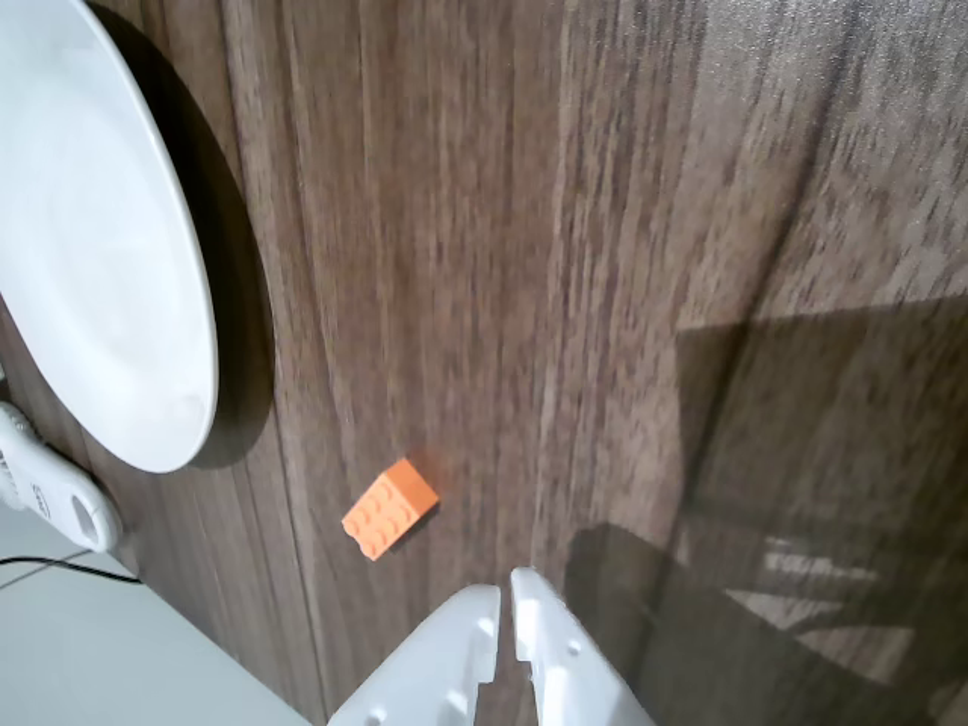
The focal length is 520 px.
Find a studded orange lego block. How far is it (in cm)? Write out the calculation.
Position in the image: (398, 498)
Endpoints: (369, 489), (408, 530)
Size in pixels = sqrt((408 - 369)**2 + (530 - 489)**2) = 57 px
Real size ~ 1.6 cm
Depth = focal length * real size / size in pixels = 520 * 1.6 / 57 = 14.6 cm
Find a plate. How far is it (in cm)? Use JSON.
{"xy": [102, 268], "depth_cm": 20.0}
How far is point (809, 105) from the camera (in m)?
0.073
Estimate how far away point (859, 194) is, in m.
0.073
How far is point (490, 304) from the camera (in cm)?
11.5
